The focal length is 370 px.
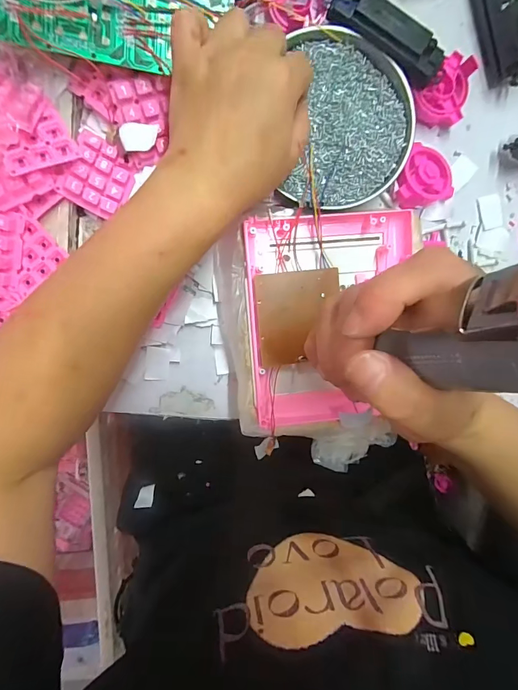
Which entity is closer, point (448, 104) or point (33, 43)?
point (33, 43)

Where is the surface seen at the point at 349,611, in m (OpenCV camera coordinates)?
(0.050, 0.149, 0.210)

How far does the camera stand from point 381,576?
9.16 inches

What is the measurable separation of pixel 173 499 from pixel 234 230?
0.30m

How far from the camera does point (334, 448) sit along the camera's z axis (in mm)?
328

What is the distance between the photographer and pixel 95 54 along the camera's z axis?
9.88 inches

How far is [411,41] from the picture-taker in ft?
0.92

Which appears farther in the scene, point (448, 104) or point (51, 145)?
point (448, 104)

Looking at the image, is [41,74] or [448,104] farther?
[448,104]

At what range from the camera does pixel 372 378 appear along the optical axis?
0.472ft

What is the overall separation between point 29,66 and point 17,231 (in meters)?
0.12

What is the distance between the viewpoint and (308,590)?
22.2 cm

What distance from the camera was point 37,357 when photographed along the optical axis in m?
0.20

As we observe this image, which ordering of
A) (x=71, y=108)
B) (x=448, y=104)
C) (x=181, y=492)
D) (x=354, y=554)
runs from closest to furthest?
(x=354, y=554)
(x=71, y=108)
(x=448, y=104)
(x=181, y=492)

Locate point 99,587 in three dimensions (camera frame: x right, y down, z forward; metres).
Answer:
(-0.257, 0.389, 0.590)

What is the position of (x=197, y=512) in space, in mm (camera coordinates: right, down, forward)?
(-69, 187, 415)

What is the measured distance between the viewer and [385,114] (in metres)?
0.31

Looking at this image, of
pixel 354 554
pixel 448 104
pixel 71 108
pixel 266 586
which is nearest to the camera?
pixel 266 586

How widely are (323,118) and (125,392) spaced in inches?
11.27

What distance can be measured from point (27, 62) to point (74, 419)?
25.6 centimetres

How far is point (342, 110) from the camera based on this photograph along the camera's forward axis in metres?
0.31

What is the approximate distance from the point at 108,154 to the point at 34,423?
21.5 centimetres

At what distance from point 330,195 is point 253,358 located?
0.15 metres
